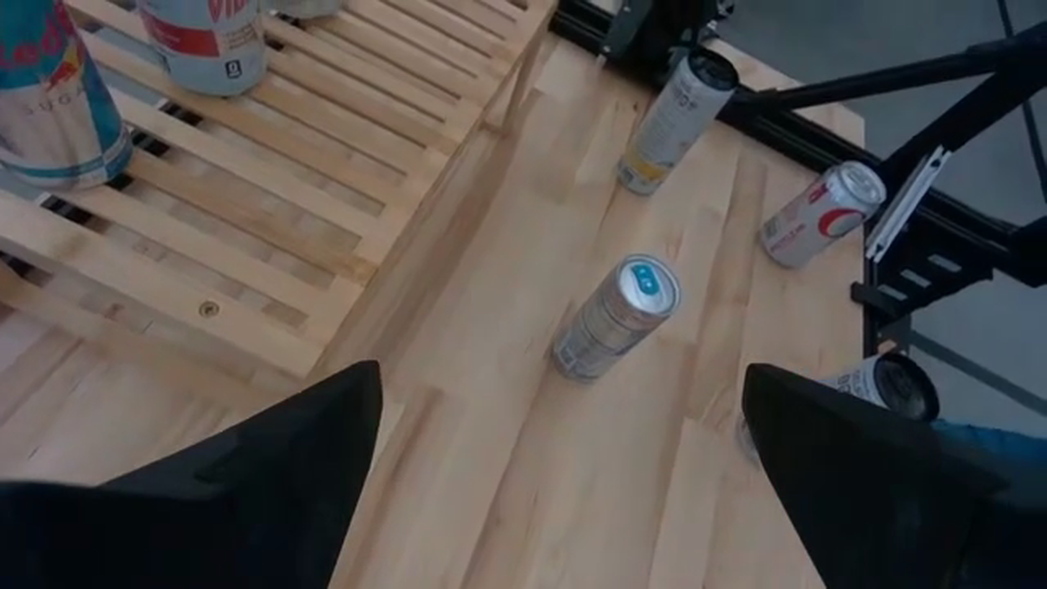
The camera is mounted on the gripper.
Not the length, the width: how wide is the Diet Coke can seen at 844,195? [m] 0.059
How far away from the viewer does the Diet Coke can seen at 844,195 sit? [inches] 20.8
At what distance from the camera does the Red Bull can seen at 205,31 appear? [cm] 26.4
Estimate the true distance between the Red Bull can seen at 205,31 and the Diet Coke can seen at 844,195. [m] 0.549
